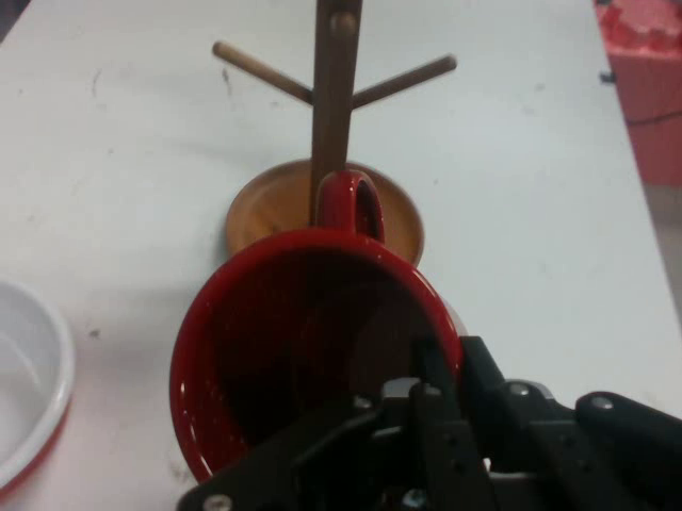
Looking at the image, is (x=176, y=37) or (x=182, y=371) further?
(x=176, y=37)

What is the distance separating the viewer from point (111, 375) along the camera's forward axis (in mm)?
417

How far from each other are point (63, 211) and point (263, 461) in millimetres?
433

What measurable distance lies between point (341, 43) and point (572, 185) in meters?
0.31

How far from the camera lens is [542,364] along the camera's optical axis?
44.3 cm

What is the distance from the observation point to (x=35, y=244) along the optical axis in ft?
1.56

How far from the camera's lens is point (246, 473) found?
11.6 centimetres

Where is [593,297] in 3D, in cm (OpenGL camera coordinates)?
(18.6, -3.2, -48.1)

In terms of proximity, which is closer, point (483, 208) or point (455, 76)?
point (483, 208)

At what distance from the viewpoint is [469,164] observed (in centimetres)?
56.2

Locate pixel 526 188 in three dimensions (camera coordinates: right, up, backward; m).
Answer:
(0.157, 0.056, -0.547)

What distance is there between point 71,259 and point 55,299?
35 millimetres

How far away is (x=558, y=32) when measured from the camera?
2.290 feet

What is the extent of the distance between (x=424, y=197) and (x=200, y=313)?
36.1 cm

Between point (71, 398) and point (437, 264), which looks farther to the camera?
point (437, 264)

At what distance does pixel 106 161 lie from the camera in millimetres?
534

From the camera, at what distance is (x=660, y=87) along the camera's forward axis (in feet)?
3.85

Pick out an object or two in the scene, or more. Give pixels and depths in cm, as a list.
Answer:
- mug tree (336,105): 36.3 cm
- red mug (298,330): 24.3 cm
